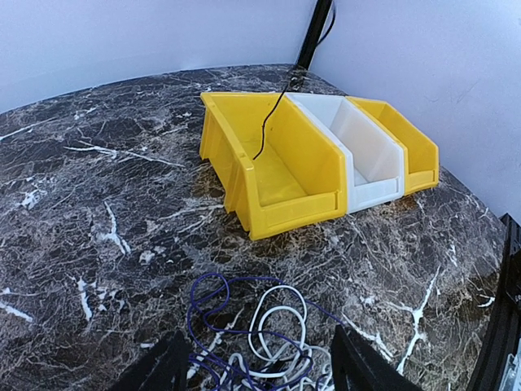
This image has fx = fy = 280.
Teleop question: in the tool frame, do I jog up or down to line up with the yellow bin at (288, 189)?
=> down
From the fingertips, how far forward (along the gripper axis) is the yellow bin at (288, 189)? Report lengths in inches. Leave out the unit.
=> 10.1
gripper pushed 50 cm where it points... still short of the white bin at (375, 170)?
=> Nope
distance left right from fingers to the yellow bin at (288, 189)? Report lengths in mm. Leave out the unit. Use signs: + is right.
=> 40
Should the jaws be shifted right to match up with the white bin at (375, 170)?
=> Yep
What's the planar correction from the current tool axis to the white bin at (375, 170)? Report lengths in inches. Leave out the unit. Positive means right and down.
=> (6.8, 1.3)
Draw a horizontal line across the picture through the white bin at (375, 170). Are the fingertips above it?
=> Nope
